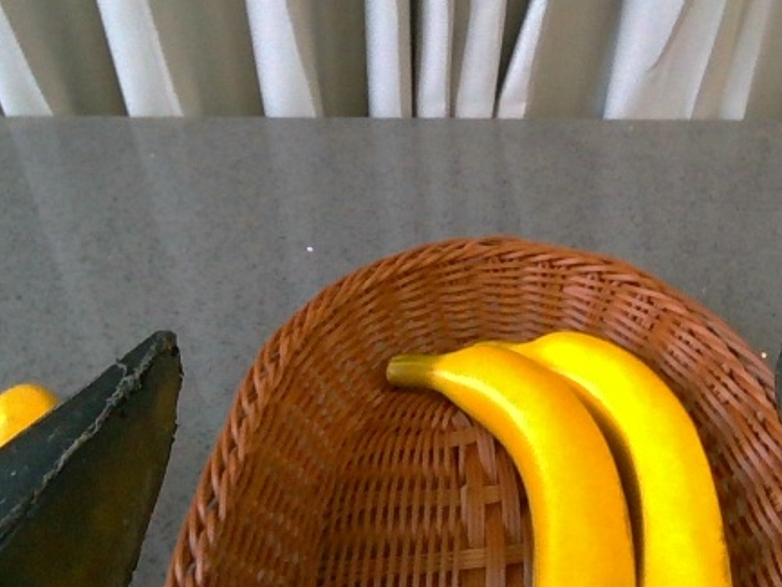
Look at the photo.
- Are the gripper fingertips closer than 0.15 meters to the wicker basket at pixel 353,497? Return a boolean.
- False
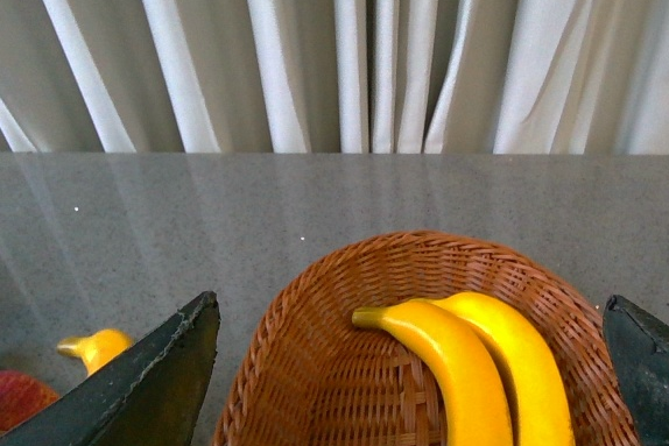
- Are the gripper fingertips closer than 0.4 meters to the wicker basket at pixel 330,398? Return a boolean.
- True
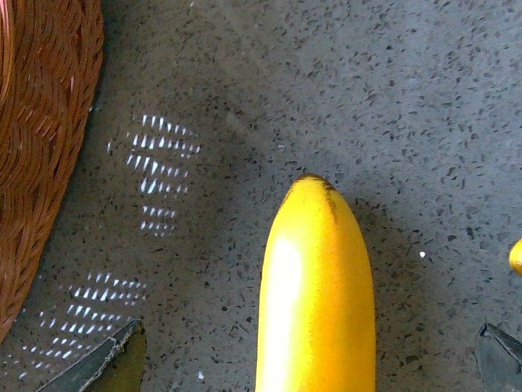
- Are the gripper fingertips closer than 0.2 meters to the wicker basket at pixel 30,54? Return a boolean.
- True
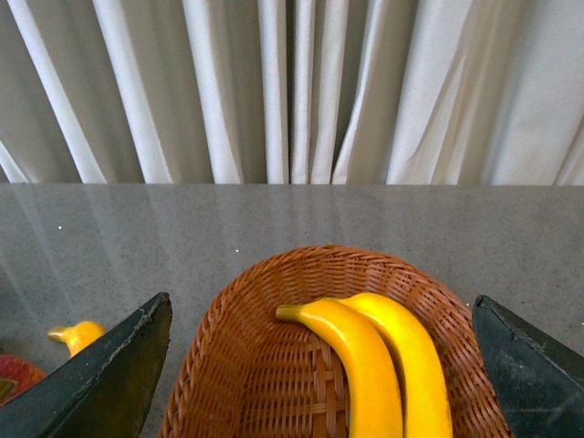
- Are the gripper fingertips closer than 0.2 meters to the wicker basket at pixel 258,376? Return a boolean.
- False
